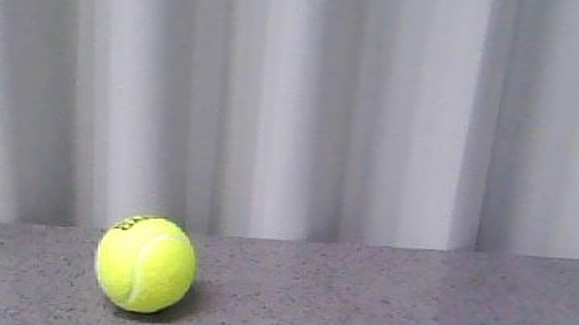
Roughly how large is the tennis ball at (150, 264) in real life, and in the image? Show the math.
Real span ≈ 6.7 cm
Endpoints: (95, 264), (195, 264)
Span in pixels = 195 - 95 = 100 px
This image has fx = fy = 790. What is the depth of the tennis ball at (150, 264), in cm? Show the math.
Depth = focal length * real span / span in pixels = 790 * 6.7 / 100 = 52.9 cm
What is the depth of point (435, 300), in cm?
60.0
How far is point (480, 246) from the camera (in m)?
0.73
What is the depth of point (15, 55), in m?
0.64
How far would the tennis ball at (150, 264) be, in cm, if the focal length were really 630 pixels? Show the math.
Depth = focal length * real span / span in pixels = 630 * 6.7 / 100 = 42.2 cm
